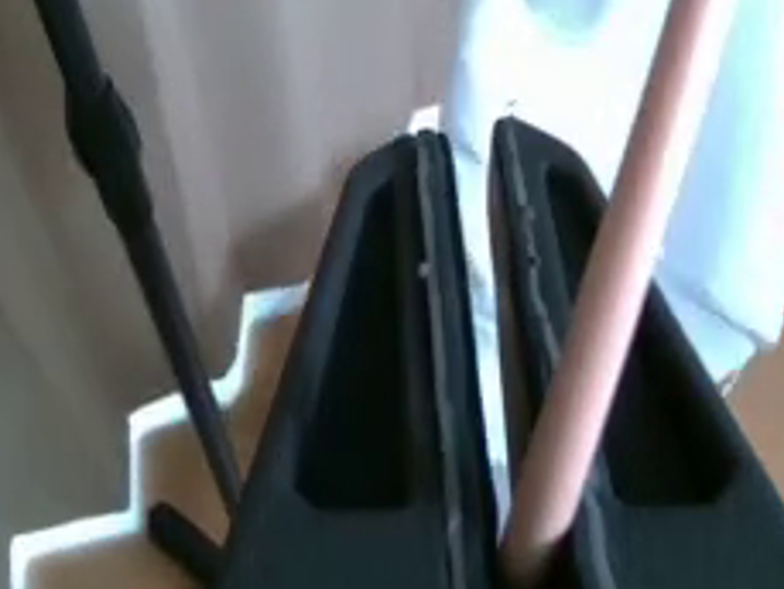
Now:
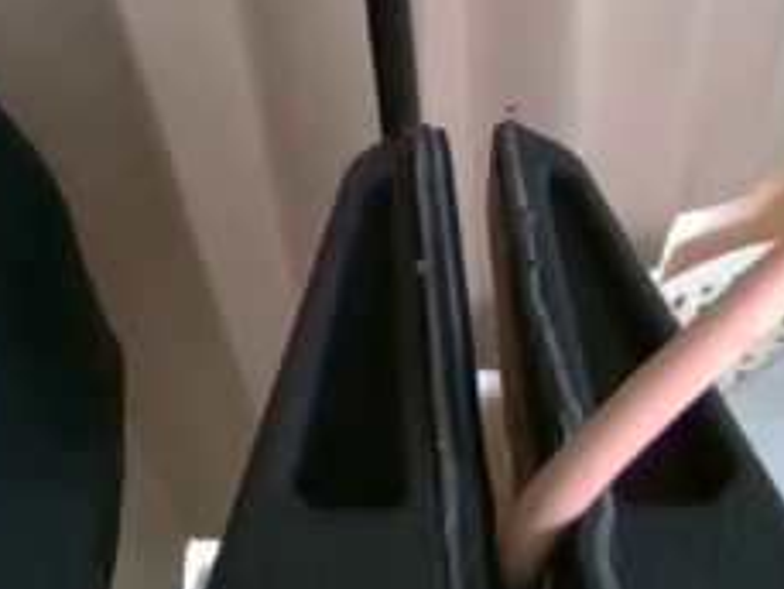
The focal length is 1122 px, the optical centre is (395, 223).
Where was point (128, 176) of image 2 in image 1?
out of view
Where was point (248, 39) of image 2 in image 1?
out of view
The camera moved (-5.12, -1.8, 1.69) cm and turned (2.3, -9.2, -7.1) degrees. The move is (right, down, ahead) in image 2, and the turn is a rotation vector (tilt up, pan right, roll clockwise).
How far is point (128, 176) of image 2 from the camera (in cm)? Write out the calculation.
Same point in image 1: out of view, so can't triangulate
Depth ≈ 77.3 cm
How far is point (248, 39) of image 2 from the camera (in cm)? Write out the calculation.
Same point in image 1: out of view, so can't triangulate
Depth ≈ 82.6 cm
